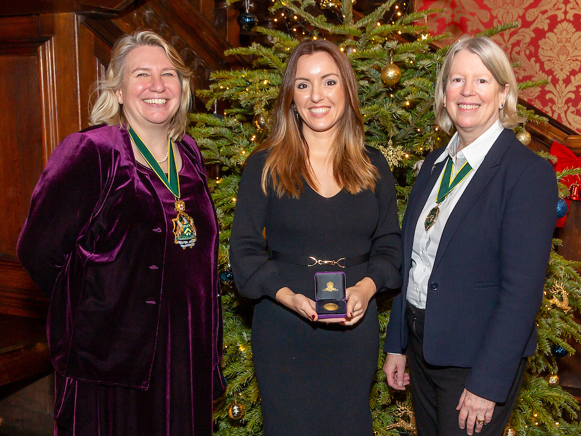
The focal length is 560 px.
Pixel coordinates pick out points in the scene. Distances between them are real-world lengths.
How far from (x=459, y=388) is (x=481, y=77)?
0.87 metres

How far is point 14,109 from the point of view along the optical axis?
267 cm

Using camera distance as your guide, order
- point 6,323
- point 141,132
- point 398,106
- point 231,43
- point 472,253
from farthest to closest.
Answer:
point 231,43, point 6,323, point 398,106, point 141,132, point 472,253

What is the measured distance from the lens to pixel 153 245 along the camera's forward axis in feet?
5.51

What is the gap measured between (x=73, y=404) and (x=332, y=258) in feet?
2.96

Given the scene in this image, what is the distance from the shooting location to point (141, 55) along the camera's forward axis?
174 cm

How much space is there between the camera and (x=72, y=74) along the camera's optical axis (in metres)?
2.48

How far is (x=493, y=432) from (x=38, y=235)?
4.56ft

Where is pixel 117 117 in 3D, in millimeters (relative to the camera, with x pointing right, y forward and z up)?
(-549, 1784, 318)

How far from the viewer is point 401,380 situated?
1.87 m

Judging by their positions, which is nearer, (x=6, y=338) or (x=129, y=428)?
(x=129, y=428)

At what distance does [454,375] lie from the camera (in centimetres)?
155

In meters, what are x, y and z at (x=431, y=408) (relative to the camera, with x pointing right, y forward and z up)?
(0.42, 1.67, -0.57)

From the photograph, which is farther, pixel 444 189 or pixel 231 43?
pixel 231 43

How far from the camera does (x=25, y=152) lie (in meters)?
2.67

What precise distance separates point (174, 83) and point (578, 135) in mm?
2295

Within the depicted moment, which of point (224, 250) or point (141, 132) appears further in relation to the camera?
point (224, 250)

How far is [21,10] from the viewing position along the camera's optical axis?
245cm

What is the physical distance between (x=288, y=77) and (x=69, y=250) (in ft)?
2.81

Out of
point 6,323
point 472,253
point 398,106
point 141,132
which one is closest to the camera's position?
point 472,253

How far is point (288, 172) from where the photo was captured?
1728mm

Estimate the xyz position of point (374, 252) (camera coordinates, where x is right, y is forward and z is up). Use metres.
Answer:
(0.28, 1.81, -0.11)

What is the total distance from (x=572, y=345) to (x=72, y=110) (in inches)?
114
